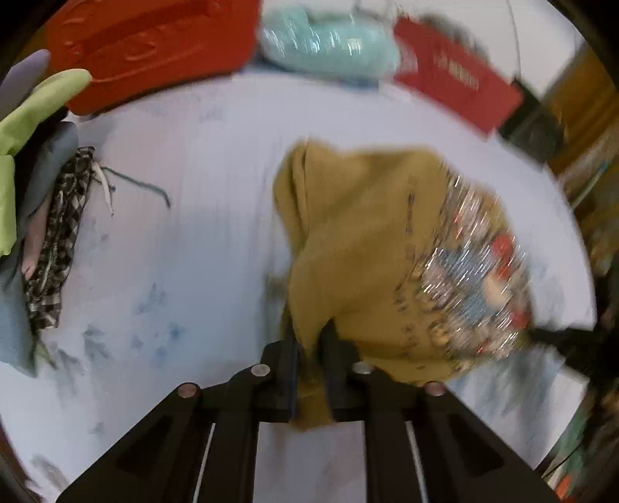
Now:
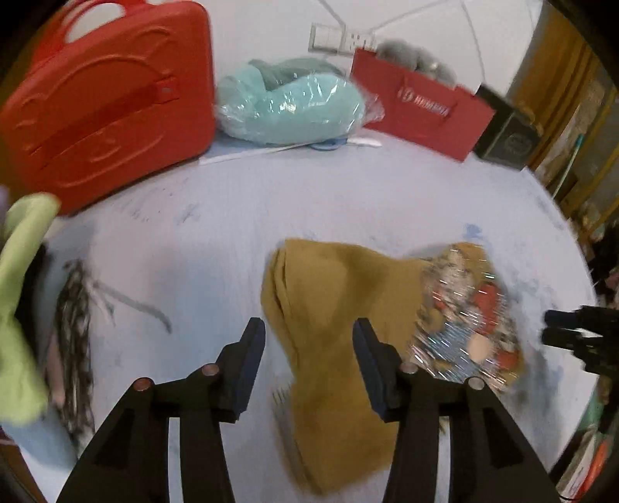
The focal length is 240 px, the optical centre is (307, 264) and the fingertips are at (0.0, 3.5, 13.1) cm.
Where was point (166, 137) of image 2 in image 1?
[205, 48]
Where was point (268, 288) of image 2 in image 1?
[283, 175]
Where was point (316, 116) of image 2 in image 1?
[352, 54]
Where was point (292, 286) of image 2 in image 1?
[310, 173]
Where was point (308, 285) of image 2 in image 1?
[327, 174]
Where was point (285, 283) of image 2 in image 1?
[303, 169]
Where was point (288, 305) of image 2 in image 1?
[303, 189]
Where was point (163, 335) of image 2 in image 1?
[162, 211]
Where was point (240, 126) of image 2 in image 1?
[279, 49]
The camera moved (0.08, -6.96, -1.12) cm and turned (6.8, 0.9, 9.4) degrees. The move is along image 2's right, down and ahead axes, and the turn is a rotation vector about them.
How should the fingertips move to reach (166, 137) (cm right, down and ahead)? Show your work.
Same point in image 1: (205, 48)
Lens distortion: too large to triangulate
Depth by eye ≈ 22.1 cm
Right of the camera ≈ -16.8 cm
Down from the camera ≈ -15.1 cm
Offset = (right, down, depth) - fingertips = (-16.8, -15.1, 22.1) - (0.0, 3.5, 13.1) = (-16.8, -18.6, 9.0) cm
Would the fingertips close on that exact spot? no
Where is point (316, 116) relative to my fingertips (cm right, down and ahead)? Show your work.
Same point in image 1: (352, 54)
Lens distortion: too large to triangulate
Depth by eye ≈ 26.4 cm
Right of the camera ≈ 1.2 cm
Down from the camera ≈ -18.9 cm
Offset = (right, down, depth) - fingertips = (1.2, -18.9, 26.4) - (0.0, 3.5, 13.1) = (1.2, -22.4, 13.3) cm
Would the fingertips close on that exact spot? no
